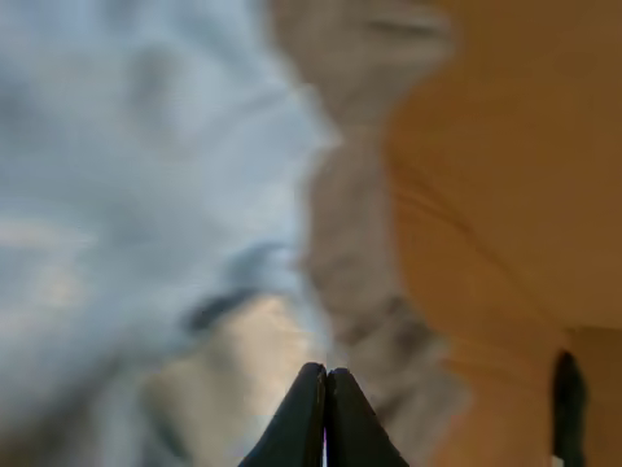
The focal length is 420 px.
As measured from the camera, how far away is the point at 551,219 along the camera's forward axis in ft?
1.392

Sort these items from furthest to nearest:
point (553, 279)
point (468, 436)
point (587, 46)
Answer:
1. point (553, 279)
2. point (468, 436)
3. point (587, 46)

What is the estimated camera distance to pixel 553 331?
0.936 metres

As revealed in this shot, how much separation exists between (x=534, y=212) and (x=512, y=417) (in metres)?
0.390

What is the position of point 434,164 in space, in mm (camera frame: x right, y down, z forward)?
(107, -60, 360)

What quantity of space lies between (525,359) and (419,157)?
1.787 feet

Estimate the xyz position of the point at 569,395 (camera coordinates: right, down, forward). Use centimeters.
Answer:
(56.2, 35.0, 88.3)

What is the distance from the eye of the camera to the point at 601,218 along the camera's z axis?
0.396 meters

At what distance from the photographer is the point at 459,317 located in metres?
0.485

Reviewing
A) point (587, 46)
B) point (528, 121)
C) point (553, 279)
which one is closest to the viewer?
point (587, 46)

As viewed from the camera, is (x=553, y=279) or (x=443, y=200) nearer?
(x=443, y=200)

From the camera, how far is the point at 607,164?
299 mm

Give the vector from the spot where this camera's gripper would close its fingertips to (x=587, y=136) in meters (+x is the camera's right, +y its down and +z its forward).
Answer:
(0.183, -0.099, 0.178)

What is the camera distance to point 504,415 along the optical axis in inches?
23.86

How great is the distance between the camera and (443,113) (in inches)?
11.24

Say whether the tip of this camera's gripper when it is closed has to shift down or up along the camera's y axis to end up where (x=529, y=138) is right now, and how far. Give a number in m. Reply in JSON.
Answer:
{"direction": "up", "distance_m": 0.101}

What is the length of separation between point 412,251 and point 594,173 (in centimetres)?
16.2

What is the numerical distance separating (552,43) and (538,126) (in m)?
0.081

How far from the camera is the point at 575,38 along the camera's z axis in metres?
0.197

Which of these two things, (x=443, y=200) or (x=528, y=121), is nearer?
(x=528, y=121)

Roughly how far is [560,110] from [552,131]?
2.5 cm

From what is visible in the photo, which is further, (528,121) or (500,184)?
(500,184)

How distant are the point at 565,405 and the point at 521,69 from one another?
2.948ft

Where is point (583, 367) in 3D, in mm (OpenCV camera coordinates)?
(709, 349, 1055)

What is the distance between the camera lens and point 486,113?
27.4cm

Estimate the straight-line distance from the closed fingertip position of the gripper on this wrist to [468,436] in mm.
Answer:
482

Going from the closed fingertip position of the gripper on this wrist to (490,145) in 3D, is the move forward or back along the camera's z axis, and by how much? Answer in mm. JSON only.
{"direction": "forward", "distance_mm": 217}
